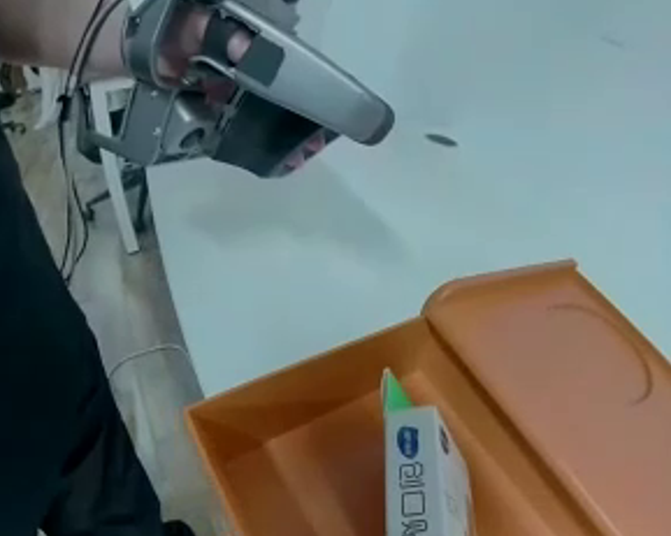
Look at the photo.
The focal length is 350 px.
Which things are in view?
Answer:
A pale table, an open orange box, a white carton, a grey hand-held device, cables, and part of a person in dark clothing.
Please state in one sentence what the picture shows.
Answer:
A hand wearing or holding a grey mechanical device is above a pale table, on which an open orange box contains a small white carton.
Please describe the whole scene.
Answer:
A pale table occupies most of the view, with an open orange box holding a white carton in the foreground and a hand-held grey device at the upper left. A person in dark clothing is partly visible at the left edge. Beyond the table edge, there are cables, a floor and some furniture legs.
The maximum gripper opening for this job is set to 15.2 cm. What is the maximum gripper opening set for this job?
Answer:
15.2 cm.
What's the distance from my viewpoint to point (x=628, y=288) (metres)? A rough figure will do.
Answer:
0.41 m or so.
